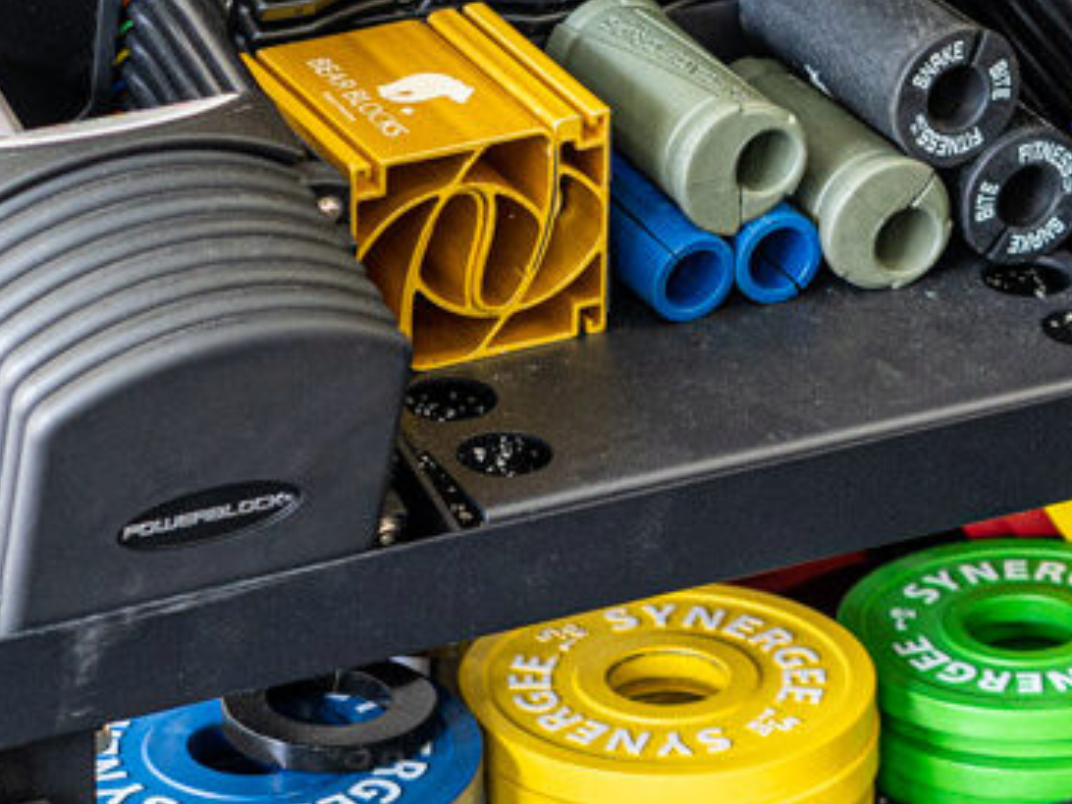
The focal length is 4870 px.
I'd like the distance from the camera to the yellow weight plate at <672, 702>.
That's 2.11 m.

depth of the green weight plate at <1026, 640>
2.18 m.

